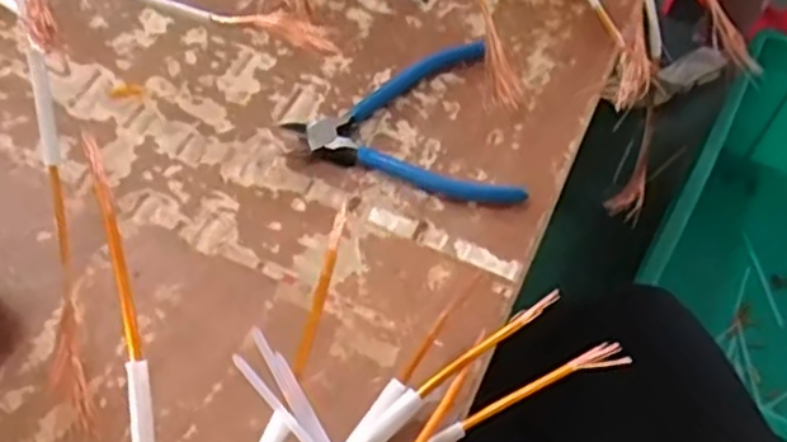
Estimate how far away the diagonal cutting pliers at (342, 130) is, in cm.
50.6
